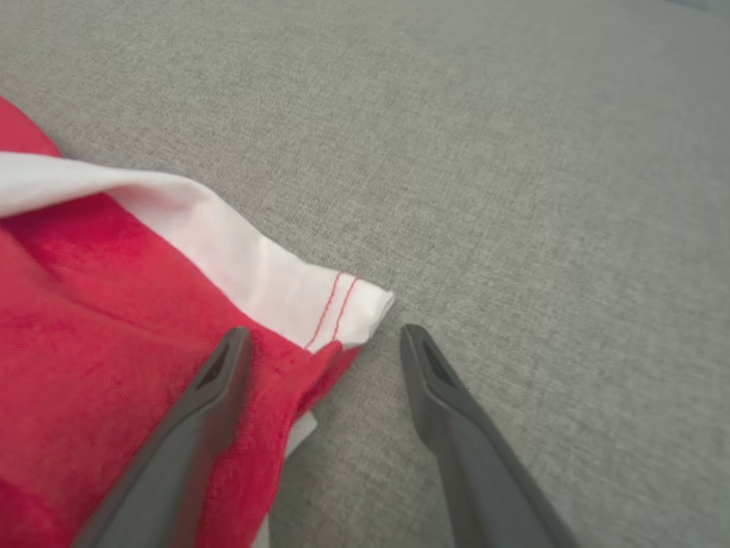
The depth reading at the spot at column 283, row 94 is 0.159 metres.
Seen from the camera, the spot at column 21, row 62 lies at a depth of 0.192 metres.
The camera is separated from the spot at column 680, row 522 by 0.082 metres.
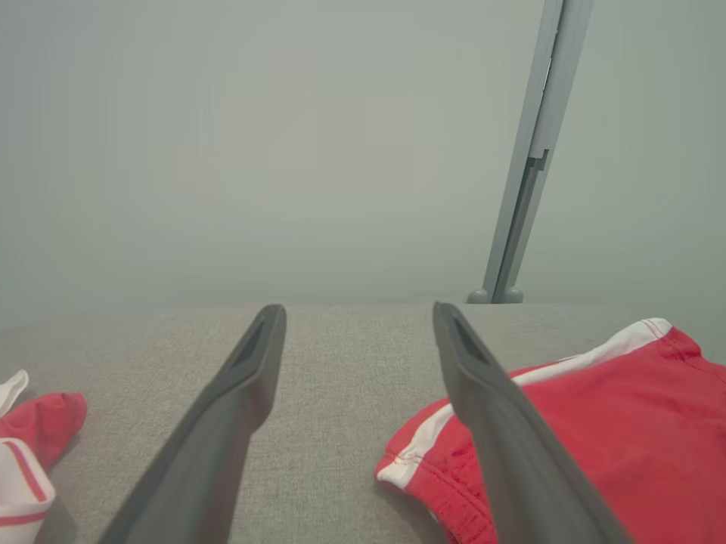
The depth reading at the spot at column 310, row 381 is 0.281 metres.
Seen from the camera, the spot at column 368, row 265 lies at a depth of 0.672 metres.
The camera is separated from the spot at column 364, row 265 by 0.671 metres.
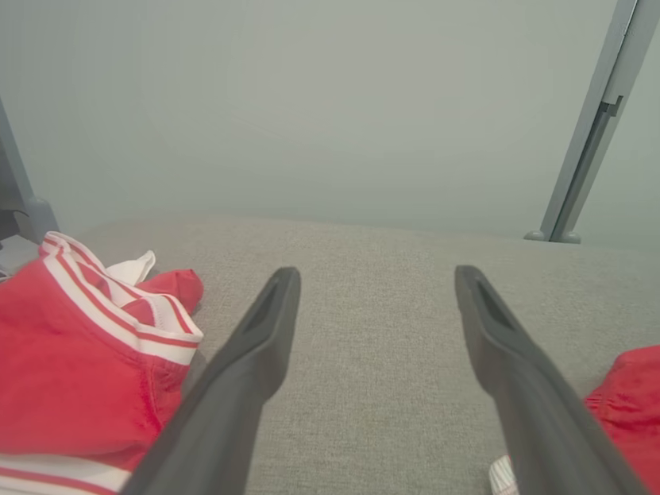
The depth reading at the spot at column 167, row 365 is 0.222 metres.
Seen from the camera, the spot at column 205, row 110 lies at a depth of 0.667 metres.
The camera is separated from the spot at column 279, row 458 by 0.215 metres.
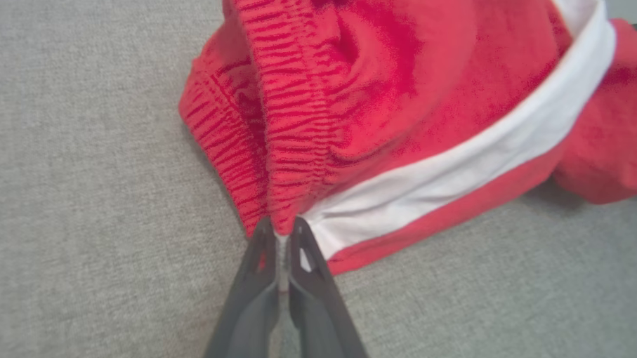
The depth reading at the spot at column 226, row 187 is 0.110 metres.
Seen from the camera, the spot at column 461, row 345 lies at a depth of 0.116 metres.
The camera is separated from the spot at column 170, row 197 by 0.109 metres.
